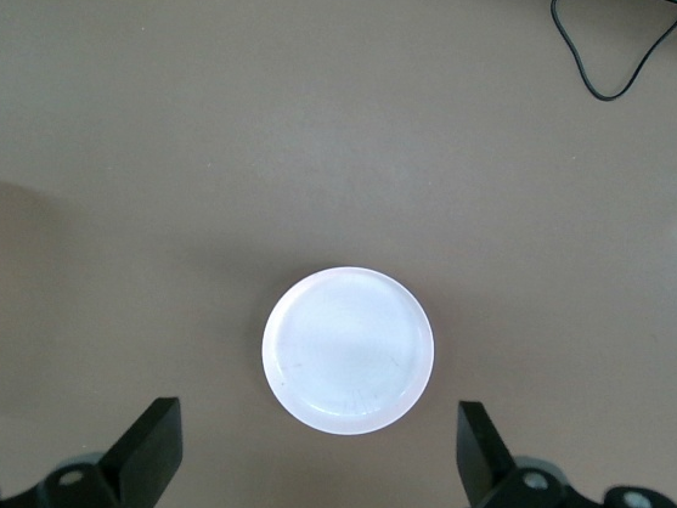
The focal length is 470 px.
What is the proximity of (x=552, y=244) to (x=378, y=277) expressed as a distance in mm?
196

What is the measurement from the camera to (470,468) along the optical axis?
0.427 ft

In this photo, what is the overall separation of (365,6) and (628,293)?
1.404 ft

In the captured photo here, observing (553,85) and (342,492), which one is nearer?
(553,85)

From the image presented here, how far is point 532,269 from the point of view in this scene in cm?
51.2

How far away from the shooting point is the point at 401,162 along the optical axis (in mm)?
508

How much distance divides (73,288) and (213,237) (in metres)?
0.168

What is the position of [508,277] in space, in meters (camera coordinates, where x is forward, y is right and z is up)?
(0.514, 0.188, -0.026)

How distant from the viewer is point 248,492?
0.542 m

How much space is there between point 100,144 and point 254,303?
0.243 meters

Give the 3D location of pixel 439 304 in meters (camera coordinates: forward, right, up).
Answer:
(0.519, 0.112, -0.056)

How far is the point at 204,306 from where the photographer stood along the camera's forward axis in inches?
20.81

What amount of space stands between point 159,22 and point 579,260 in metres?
0.526

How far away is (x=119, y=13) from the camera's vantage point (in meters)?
0.505

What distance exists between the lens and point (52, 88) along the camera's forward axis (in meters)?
0.514

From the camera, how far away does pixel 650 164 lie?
49.8 cm

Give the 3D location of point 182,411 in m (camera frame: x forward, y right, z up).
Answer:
(0.538, -0.175, -0.177)

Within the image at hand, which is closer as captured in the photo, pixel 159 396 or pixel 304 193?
pixel 304 193

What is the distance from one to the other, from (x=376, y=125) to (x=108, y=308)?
1.176 feet

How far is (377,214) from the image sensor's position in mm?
513

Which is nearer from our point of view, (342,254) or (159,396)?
(342,254)
